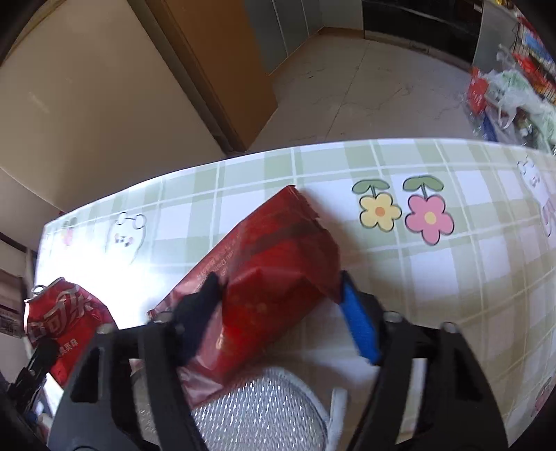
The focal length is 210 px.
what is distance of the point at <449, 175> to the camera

0.126m.

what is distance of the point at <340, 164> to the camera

0.149m.

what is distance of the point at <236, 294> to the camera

0.089m.

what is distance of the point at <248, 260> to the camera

0.092m.

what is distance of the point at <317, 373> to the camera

0.101m.

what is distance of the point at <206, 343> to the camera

0.089m.

